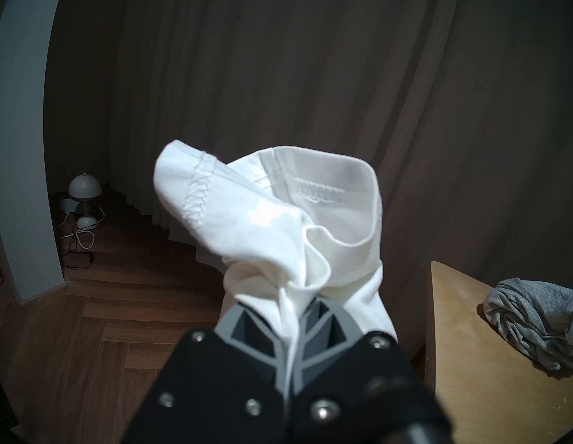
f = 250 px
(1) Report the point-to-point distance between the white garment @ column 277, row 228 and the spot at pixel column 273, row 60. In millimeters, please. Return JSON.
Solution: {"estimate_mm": 1012}
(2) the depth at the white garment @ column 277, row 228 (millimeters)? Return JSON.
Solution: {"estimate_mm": 104}
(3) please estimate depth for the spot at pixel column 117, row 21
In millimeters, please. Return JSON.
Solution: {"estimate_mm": 1274}
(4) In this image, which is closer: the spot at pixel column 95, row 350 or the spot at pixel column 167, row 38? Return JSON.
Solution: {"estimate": "spot at pixel column 95, row 350"}
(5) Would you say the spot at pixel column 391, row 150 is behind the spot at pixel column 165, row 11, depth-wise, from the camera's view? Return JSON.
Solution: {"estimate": false}
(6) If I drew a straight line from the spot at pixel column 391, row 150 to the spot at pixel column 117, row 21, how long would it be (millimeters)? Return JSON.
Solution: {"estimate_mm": 1826}
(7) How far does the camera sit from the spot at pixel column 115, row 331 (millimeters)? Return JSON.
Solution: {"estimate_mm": 867}
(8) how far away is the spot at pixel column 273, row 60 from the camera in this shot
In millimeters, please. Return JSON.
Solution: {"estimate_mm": 901}
